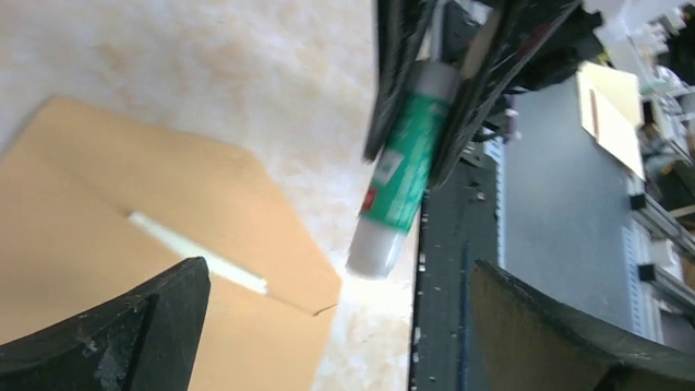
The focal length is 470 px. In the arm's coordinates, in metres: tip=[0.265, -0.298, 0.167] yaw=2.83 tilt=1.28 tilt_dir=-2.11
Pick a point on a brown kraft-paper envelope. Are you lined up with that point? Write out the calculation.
Brown kraft-paper envelope: pixel (39, 250)
Spot straight below the gripper: (168, 316)
Gap right in the picture: about -0.069 m
Gap up in the picture: about 0.026 m
Picture right, in the arm's axes = (cos(yaw), sin(yaw)) = (cos(2.83), sin(2.83)) = (-0.952, 0.307)
Picture up, in the arm's axes = (-sin(yaw), cos(yaw)) = (-0.307, -0.952)
Move = gap right * picture right + gap up * picture up = -0.069 * (-0.952, 0.307) + 0.026 * (-0.307, -0.952) = (0.058, -0.046) m
Goal = tip + move = (0.265, -0.298) + (0.058, -0.046) = (0.323, -0.344) m
Length of the move = sqrt(0.058^2 + (-0.046)^2) = 0.074 m
Lined up (within 0.02 m)? 0.074 >= 0.02, so no
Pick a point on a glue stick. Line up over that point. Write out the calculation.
Glue stick: pixel (403, 167)
Spot straight below the gripper: (168, 316)
Gap right in the picture: about 0.019 m
Gap up in the picture: about 0.038 m
Picture right, in the arm's axes = (cos(yaw), sin(yaw)) = (cos(2.83), sin(2.83)) = (-0.952, 0.307)
Picture up, in the arm's axes = (-sin(yaw), cos(yaw)) = (-0.307, -0.952)
Move = gap right * picture right + gap up * picture up = 0.019 * (-0.952, 0.307) + 0.038 * (-0.307, -0.952) = (-0.030, -0.030) m
Goal = tip + move = (0.265, -0.298) + (-0.030, -0.030) = (0.235, -0.328) m
Length of the move = sqrt((-0.030)^2 + (-0.030)^2) = 0.042 m
Lined up before moving (within 0.02 m)? 0.042 >= 0.02, so no
